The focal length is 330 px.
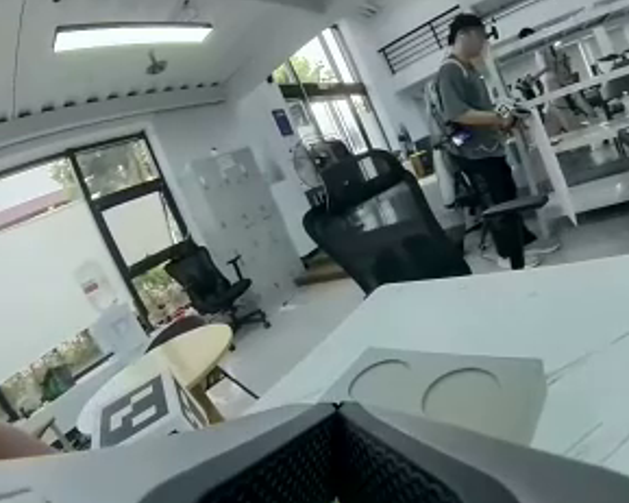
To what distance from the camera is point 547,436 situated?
0.243m

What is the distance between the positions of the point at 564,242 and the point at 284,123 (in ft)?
13.709

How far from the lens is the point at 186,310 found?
3509 mm

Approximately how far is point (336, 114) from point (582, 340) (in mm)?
5207

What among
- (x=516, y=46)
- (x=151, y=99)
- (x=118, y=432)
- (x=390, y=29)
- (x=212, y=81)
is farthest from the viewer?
(x=390, y=29)

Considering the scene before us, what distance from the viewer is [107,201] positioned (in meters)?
3.380

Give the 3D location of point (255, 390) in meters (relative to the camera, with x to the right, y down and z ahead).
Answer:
(-0.420, 0.971, 2.198)

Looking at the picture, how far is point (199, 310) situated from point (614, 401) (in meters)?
3.356

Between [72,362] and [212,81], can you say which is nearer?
[72,362]

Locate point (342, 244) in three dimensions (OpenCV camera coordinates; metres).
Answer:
(0.095, -0.022, 1.108)

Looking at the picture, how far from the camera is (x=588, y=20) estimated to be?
4.819 feet

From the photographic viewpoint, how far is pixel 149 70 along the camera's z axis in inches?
93.27

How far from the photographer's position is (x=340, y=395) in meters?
0.386

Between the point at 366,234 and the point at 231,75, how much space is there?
3.982 m

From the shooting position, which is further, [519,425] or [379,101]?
[379,101]

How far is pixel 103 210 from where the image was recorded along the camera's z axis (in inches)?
131.66

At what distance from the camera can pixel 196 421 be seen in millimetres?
200

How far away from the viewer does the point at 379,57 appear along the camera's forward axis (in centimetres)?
513.9

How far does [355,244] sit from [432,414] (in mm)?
849

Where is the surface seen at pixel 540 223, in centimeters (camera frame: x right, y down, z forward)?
(170.8, -21.2, 214.8)

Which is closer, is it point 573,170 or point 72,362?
point 573,170

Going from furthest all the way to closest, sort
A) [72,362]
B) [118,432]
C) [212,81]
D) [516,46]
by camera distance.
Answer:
[212,81], [72,362], [516,46], [118,432]

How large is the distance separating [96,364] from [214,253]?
1.721 m
